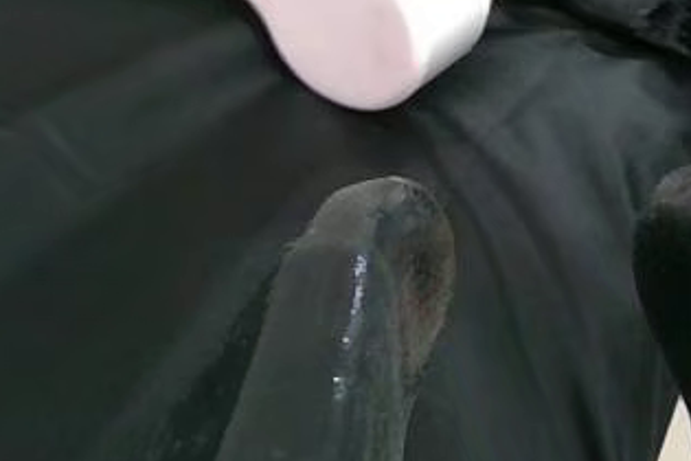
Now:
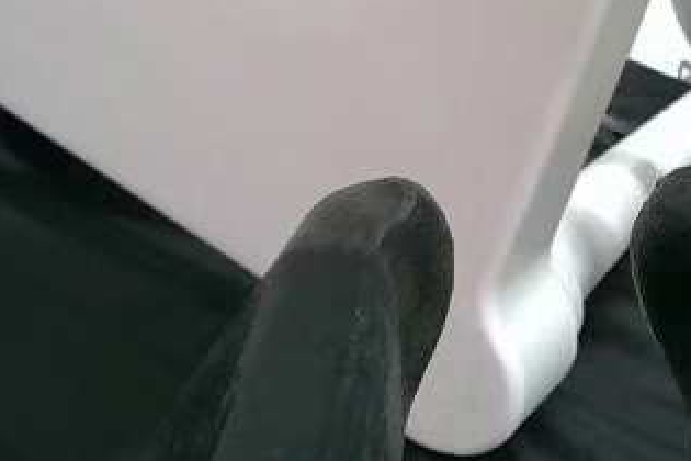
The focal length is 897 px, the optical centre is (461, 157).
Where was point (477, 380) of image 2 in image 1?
[379, 30]
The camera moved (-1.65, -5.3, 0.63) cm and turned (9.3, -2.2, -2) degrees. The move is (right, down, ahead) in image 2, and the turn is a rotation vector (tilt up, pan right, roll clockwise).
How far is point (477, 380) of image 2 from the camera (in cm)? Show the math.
In image 1: (379, 30)
Lens distortion: small
Without the rotation = (379, 30) rotated by (-9.3, 2.2, 2) degrees = (416, 174)
Disparity in y = 174 - 380 = -206 px
Pixels from centre = 174 - 157 = 17 px
Depth = (focal length * move down - pixels from centre * move ahead) / disparity = (897 * (-5.3) - 17 * 0.63) / (-206) = (-4754.1 - 10.71) / (-206) = -4764.81 / (-206) = 23.1 cm
